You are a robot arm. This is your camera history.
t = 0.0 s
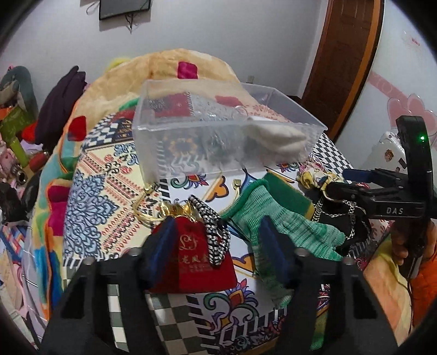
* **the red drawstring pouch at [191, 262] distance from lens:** 11.6cm
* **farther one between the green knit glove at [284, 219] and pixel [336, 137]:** pixel [336, 137]
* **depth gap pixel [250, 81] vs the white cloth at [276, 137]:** 141.6cm
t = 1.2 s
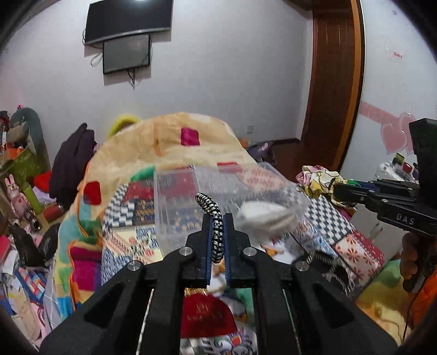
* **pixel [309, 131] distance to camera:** 198.9cm
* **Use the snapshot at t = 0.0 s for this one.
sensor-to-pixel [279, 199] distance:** 14.4cm
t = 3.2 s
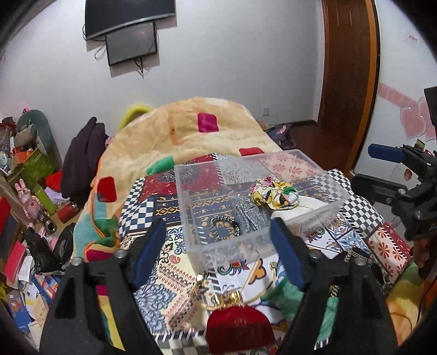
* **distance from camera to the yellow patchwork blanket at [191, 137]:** 61.3cm
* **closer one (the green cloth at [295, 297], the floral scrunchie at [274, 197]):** the green cloth
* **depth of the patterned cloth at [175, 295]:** 17.3cm
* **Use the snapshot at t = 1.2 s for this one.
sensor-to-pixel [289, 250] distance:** 25.9cm
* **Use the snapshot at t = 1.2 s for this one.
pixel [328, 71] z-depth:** 139.2cm
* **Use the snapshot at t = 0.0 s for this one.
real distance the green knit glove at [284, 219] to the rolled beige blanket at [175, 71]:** 64.3cm
